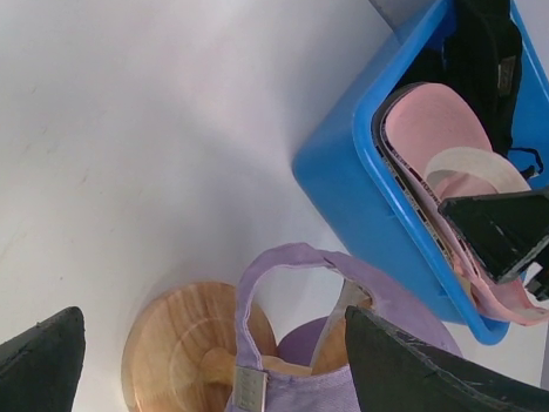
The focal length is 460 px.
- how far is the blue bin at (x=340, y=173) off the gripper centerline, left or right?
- Just about 11.8 cm to the right.
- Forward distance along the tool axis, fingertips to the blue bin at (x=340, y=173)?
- Still 25.9 cm.
